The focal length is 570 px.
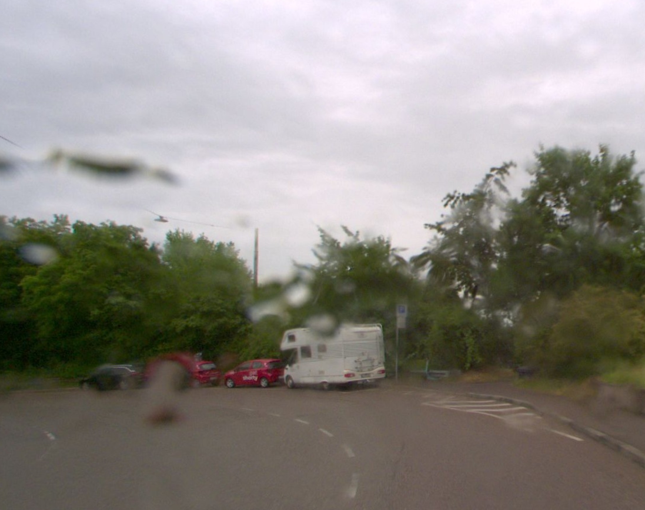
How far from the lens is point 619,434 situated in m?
8.11

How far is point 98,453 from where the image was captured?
13.9 metres

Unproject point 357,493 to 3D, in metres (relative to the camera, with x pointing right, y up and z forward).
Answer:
(0.39, -2.80, 6.74)

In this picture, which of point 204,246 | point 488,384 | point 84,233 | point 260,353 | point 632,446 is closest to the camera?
point 632,446

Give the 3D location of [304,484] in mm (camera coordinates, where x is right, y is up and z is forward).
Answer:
(-239, -2993, 7667)

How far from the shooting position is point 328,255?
3652cm

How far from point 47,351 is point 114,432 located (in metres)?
33.0

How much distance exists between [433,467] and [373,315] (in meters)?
26.4

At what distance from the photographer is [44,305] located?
4533 cm

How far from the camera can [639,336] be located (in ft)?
50.8

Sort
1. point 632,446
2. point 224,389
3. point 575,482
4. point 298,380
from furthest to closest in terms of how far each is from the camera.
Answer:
1. point 224,389
2. point 298,380
3. point 632,446
4. point 575,482

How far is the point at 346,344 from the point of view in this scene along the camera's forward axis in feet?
85.8

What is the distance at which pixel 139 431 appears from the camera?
702 inches

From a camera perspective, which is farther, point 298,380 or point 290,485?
point 298,380

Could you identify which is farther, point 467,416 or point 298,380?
point 298,380

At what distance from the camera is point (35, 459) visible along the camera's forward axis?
14.2m

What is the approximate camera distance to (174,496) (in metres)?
7.87

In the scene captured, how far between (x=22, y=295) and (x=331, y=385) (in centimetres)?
2739

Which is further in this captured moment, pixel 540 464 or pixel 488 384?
pixel 488 384

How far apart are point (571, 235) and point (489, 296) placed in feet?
29.0

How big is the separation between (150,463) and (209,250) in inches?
2594

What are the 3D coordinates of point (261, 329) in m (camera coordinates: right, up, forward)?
(-3.37, -4.62, 38.06)

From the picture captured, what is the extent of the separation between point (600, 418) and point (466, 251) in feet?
67.0
